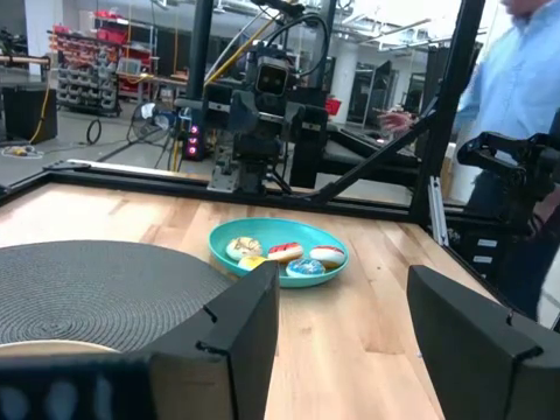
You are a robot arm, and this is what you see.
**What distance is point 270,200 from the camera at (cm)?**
75.7 centimetres.

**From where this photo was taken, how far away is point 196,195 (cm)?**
73.0 centimetres.

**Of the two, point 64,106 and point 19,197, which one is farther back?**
Point 64,106.

